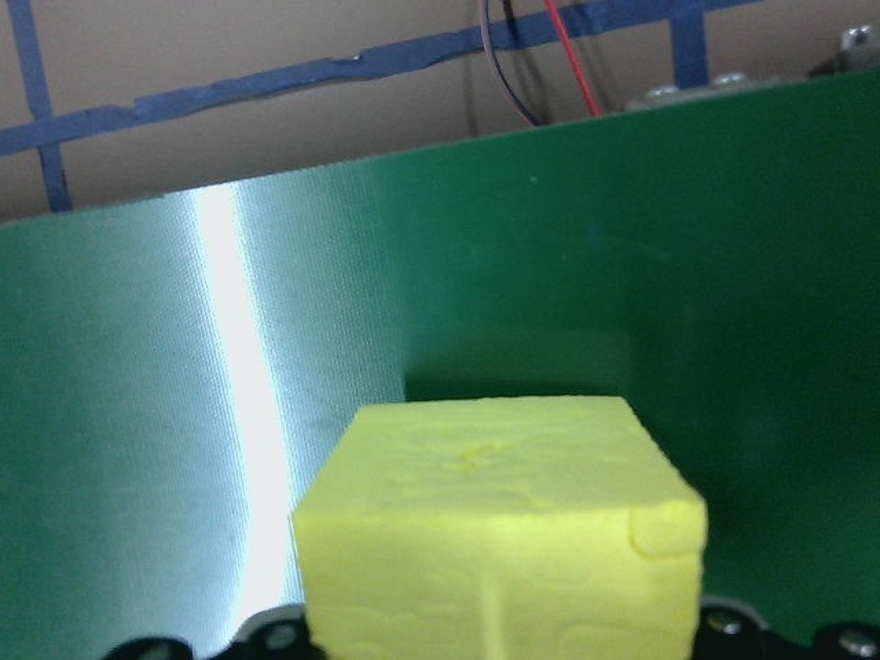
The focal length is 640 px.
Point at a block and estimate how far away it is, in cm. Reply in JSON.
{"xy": [527, 528], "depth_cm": 9.9}
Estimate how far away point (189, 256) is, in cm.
16.9
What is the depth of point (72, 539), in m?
0.192
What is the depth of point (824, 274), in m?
0.142
